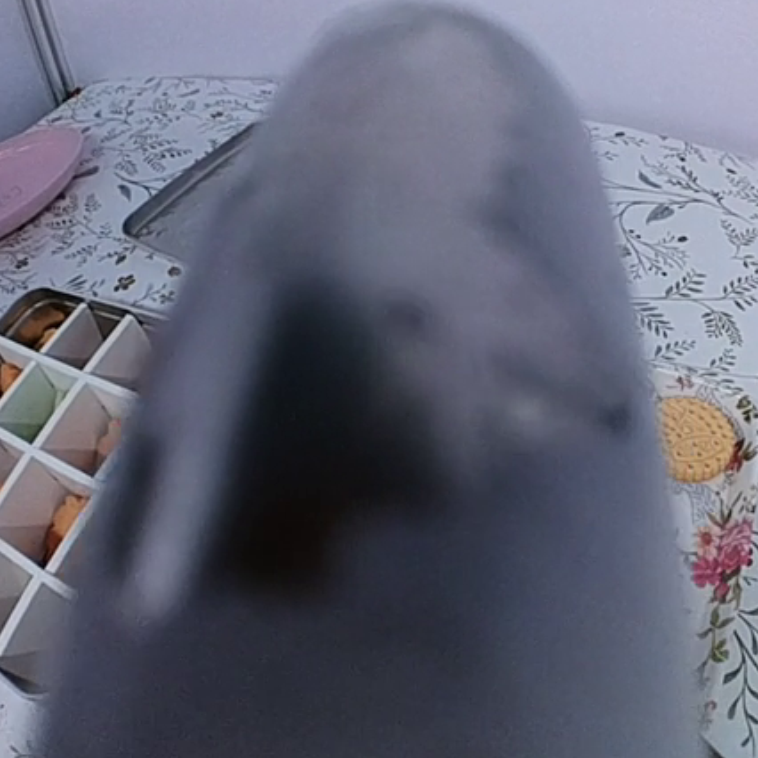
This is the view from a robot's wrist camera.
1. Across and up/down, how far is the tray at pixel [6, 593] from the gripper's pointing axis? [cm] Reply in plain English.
To center the tray at pixel [6, 593] on the tool axis, the gripper moves 21.2 cm to the left and 9.6 cm down.
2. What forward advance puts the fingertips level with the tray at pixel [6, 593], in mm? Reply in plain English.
To be level with the tray at pixel [6, 593], the gripper must still advance 84 mm.
